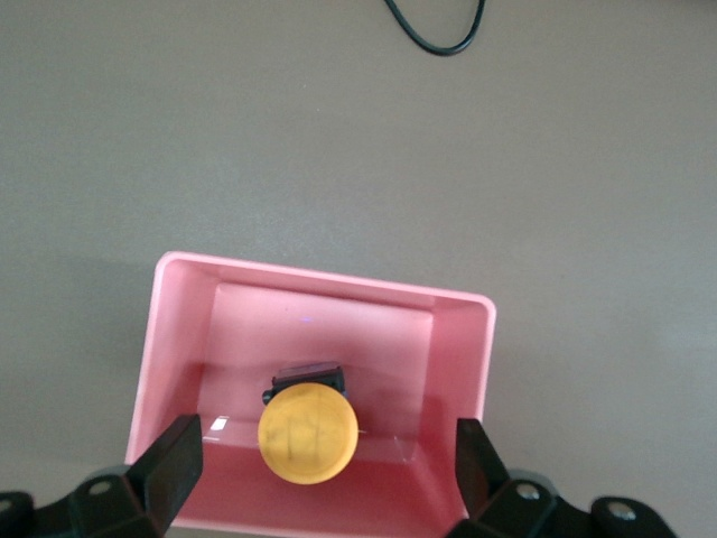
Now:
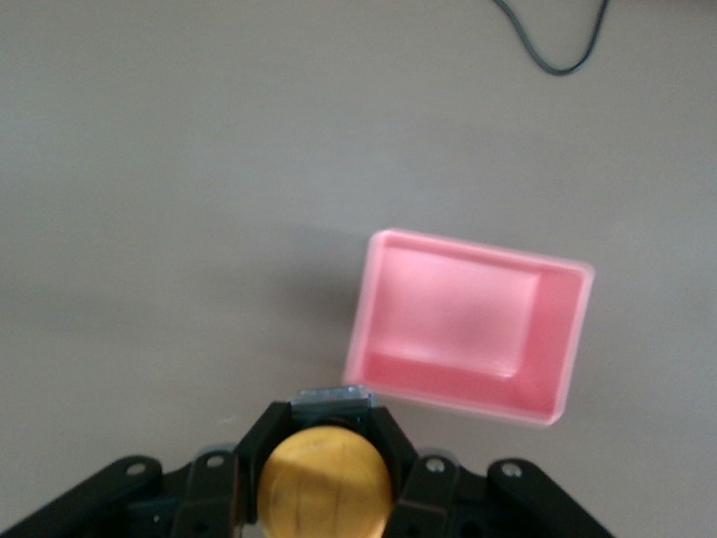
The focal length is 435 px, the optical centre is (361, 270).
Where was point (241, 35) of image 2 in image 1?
out of view
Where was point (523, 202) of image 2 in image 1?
[409, 215]
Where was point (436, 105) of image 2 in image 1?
[285, 91]
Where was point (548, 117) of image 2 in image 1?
[433, 106]
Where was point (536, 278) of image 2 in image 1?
[428, 316]
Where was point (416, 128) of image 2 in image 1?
[259, 120]
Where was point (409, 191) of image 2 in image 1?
[253, 204]
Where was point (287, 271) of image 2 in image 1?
[74, 326]
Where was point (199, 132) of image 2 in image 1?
out of view
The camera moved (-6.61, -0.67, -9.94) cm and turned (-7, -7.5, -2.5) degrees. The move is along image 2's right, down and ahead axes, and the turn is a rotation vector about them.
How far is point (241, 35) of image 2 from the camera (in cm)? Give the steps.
Same point in image 1: out of view, so can't triangulate
Estimated depth ≈ 34.5 cm
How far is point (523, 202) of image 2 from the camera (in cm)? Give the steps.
Same point in image 1: (409, 215)
Lens distortion: small
Without the rotation = (409, 215) rotated by (7, 7.5, 2.5) degrees = (473, 161)
Parallax in x = 473 - 523 = -50 px
Pixels from centre = 473 - 361 = 112 px
Depth = (focal length * move right - pixels from centre * move ahead) / parallax = (435 * (-6.61) - 112 * (-9.94)) / (-50) = (-2875.35 - (-1113.28)) / (-50) = -1762.07 / (-50) = 35.2 cm
